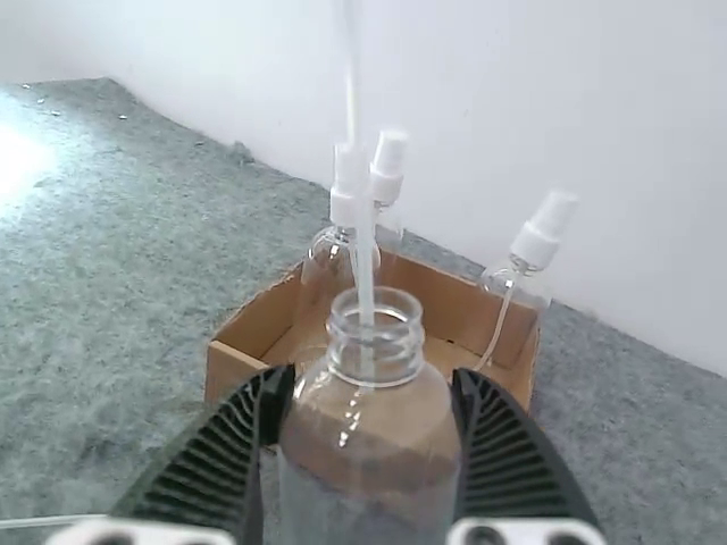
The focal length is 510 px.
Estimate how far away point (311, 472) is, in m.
0.115
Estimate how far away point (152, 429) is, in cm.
26.0
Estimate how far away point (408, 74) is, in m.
0.460
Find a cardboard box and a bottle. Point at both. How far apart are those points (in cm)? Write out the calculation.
Cardboard box: pixel (256, 337), depth ≈ 30.8 cm
Bottle: pixel (369, 453), depth ≈ 11.3 cm
Gap across the image ≈ 7.0 cm
Depth gap = 30.8 - 11.3 = 19.5 cm
Total distance = √(gap across the image² + depth gap²) = √(7.0² + 19.5²) = 20.7 cm
